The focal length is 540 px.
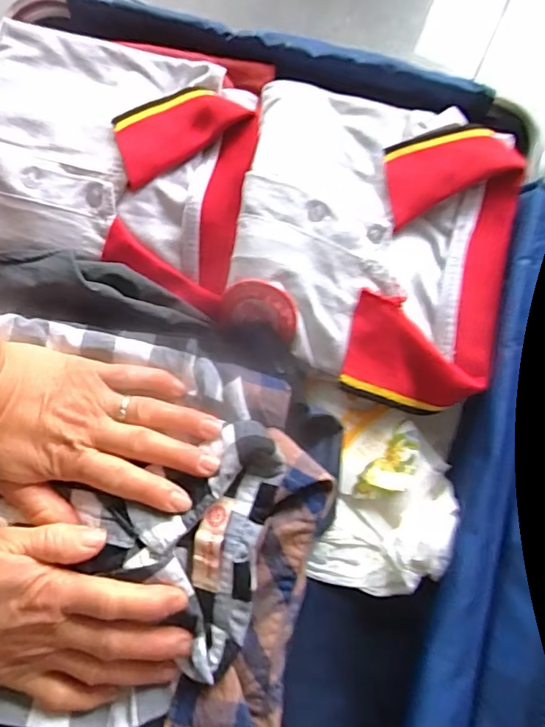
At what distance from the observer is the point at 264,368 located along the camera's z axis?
1.193 feet

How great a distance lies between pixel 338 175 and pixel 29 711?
1.298 ft

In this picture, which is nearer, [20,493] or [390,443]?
[20,493]

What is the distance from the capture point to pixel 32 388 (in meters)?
0.316

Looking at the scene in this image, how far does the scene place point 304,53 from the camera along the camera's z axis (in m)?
0.419

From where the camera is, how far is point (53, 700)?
303mm

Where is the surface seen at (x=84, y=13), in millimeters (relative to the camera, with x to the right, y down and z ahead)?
(-149, -278, 430)

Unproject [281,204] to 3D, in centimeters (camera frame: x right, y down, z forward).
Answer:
(0.6, -10.8, 36.7)

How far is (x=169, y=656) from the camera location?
0.308m

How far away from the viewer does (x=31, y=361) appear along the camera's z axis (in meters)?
0.330

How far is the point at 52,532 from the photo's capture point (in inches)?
11.88

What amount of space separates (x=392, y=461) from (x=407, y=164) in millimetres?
220

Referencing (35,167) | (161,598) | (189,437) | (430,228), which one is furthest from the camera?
(430,228)

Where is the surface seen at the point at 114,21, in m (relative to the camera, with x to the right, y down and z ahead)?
(-0.125, -0.272, 0.430)

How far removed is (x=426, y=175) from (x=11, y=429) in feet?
1.076

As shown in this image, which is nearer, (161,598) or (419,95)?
(161,598)

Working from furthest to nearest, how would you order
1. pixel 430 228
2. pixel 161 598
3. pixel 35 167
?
pixel 430 228
pixel 35 167
pixel 161 598

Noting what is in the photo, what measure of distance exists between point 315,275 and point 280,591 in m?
0.207

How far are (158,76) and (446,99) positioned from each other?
0.220 m

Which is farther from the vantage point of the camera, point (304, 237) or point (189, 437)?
point (304, 237)

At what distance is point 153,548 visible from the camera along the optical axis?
30.6 cm

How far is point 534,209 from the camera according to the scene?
40.2 cm

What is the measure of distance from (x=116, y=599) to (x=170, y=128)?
308mm
